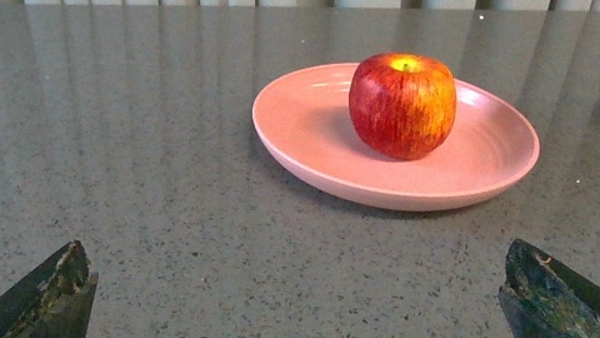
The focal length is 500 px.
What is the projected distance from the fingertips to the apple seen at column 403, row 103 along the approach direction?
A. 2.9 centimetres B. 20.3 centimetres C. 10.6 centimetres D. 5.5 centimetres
B
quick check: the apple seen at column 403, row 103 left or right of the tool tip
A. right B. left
A
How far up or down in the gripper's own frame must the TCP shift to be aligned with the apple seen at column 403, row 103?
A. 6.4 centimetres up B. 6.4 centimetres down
B
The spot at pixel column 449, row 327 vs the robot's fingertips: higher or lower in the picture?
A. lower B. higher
A
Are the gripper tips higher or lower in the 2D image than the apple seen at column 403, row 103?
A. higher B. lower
B
